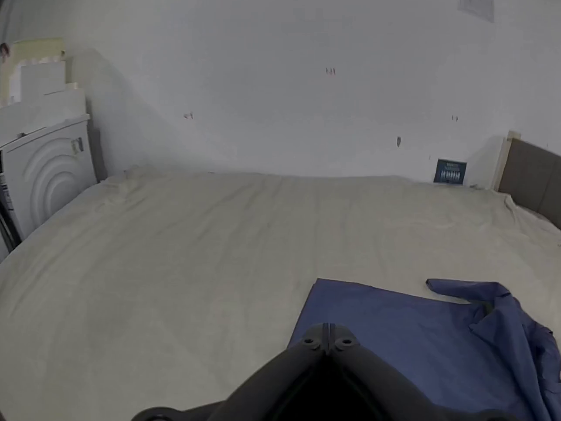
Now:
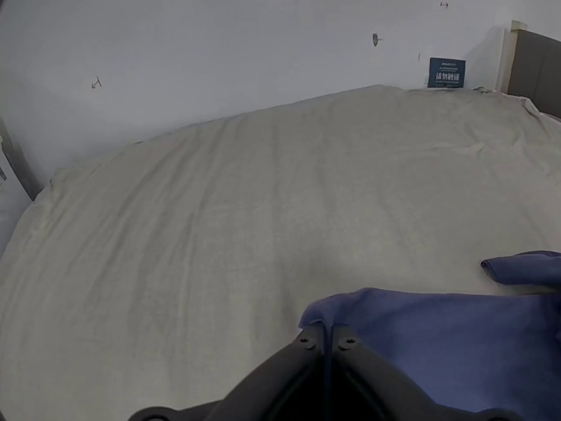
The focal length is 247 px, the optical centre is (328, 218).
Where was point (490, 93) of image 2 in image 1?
[481, 190]
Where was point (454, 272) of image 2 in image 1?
[408, 282]
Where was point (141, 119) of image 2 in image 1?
[216, 155]
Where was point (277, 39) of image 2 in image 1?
[330, 128]
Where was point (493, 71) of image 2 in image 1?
[489, 174]
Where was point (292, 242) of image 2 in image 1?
[322, 252]
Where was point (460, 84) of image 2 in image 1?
[460, 182]
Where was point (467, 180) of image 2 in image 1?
[433, 242]
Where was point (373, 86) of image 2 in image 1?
[391, 175]
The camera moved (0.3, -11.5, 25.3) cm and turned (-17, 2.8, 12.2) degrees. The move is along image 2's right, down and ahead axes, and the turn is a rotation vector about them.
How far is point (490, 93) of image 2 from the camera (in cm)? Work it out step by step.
Same point in image 1: (481, 190)
Lens distortion: too large to triangulate
Depth ≈ 73.5 cm
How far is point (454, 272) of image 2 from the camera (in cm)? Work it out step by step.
Same point in image 1: (408, 282)
Lens distortion: too large to triangulate
Depth ≈ 26.2 cm
